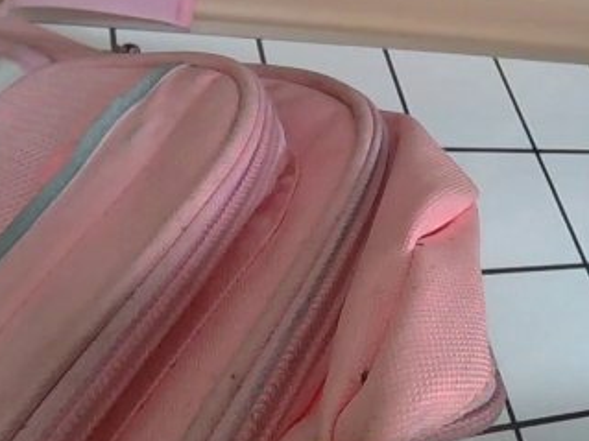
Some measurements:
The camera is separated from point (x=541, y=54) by 61.4 cm.
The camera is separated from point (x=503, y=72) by 58.3 cm.
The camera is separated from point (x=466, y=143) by 52.5 cm.
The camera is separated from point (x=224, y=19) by 53.7 cm.
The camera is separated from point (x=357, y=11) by 57.0 cm.
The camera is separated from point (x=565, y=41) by 63.8 cm.
